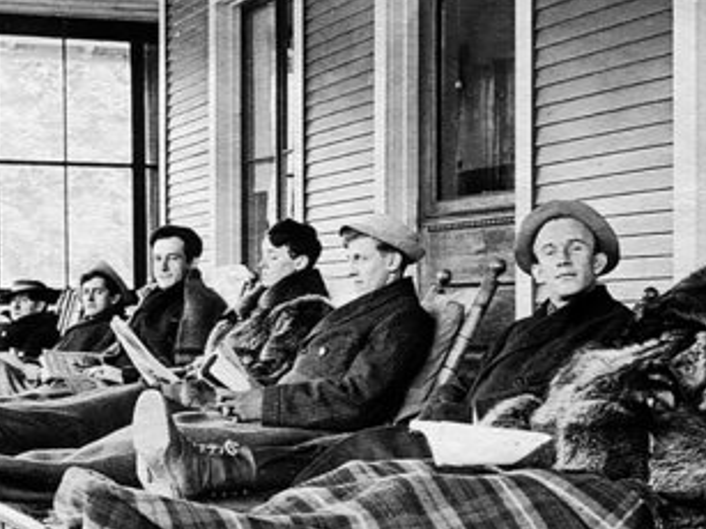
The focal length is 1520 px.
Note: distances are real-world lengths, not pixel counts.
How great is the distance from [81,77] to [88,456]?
7.95 metres

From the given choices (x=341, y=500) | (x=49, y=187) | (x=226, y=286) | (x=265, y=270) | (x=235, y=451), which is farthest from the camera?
(x=49, y=187)

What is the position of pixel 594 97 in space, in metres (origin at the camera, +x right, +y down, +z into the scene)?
(0.81, -0.56, 5.23)

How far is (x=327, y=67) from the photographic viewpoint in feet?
24.2

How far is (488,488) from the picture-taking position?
2998 mm

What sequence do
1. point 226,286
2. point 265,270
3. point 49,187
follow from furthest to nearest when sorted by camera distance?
point 49,187
point 226,286
point 265,270

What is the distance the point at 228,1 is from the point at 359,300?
13.8 ft

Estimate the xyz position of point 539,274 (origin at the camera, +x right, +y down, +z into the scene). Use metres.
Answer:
(0.54, 0.03, 4.48)

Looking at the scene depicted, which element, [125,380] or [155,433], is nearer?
[155,433]

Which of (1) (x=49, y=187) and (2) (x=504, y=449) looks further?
(1) (x=49, y=187)

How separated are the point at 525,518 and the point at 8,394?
141 inches

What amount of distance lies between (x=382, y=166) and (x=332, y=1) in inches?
42.0

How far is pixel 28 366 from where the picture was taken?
695 cm

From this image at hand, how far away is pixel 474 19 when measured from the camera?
6252 millimetres

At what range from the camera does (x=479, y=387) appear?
4.40 metres

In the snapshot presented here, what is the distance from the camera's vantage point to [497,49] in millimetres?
6048

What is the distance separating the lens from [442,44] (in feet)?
21.5

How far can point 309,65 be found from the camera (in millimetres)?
7558

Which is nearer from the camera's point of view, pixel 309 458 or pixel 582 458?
pixel 582 458

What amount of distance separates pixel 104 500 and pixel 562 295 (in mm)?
2090

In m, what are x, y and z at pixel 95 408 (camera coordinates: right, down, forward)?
(-0.86, 0.48, 5.04)

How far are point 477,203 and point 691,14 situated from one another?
5.14 feet

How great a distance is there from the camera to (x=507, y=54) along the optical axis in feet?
19.6
